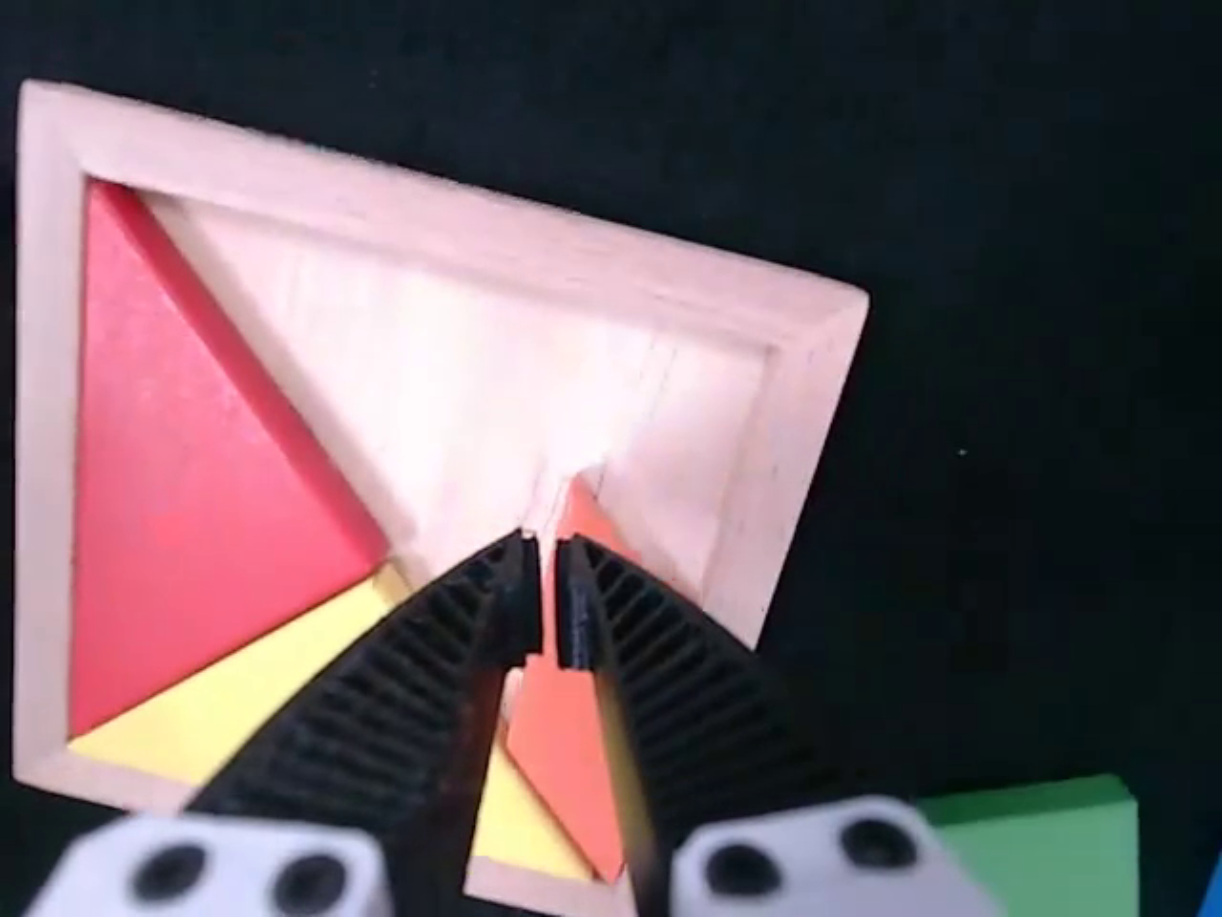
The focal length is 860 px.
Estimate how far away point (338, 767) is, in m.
0.086
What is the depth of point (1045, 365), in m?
0.133
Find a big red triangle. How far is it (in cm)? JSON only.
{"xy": [182, 461], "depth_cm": 13.6}
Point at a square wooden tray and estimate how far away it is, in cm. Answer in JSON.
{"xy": [461, 213], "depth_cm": 12.7}
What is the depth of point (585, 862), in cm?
15.5
